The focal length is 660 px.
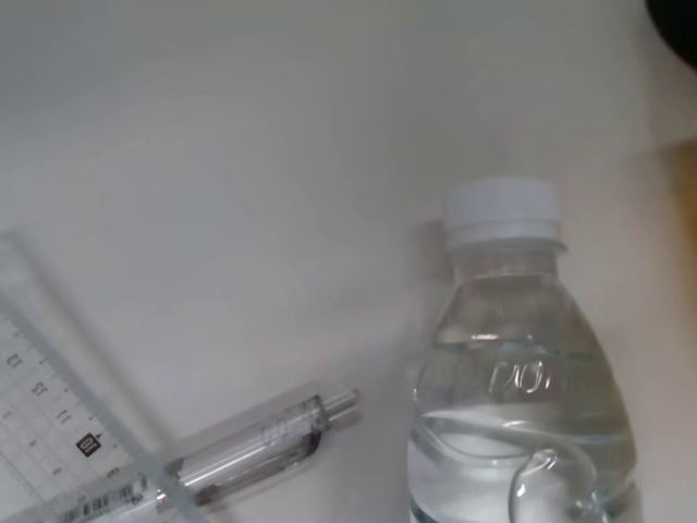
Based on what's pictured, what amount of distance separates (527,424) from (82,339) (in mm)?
130

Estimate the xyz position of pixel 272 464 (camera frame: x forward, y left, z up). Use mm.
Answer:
(191, 24, -58)

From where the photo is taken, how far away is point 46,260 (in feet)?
0.663

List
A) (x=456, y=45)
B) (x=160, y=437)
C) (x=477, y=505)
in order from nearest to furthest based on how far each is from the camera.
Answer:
(x=477, y=505), (x=160, y=437), (x=456, y=45)

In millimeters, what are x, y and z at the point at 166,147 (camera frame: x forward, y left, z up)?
(211, 60, 37)

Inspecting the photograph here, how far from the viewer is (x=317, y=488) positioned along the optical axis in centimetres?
19.7

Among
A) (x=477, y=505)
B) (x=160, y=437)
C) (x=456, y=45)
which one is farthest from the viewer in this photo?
(x=456, y=45)

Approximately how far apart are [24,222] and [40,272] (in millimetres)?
17

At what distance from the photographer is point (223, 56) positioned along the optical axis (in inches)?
8.56

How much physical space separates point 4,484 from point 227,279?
0.269ft

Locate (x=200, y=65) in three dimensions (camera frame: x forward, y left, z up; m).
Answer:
(0.216, 0.051, 0.064)

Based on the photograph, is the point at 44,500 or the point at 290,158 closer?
the point at 44,500

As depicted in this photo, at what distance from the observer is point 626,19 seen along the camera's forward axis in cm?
23.3

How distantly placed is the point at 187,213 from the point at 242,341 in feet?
0.144

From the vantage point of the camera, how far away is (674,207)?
8.75 inches

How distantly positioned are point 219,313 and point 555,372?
0.100 meters

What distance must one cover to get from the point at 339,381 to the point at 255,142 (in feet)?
0.266

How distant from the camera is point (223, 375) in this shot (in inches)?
7.88

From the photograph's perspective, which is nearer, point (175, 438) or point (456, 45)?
point (175, 438)

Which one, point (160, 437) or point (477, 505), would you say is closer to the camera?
point (477, 505)

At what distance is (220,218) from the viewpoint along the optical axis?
208mm

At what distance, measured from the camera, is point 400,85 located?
0.725 ft

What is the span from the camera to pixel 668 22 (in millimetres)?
232
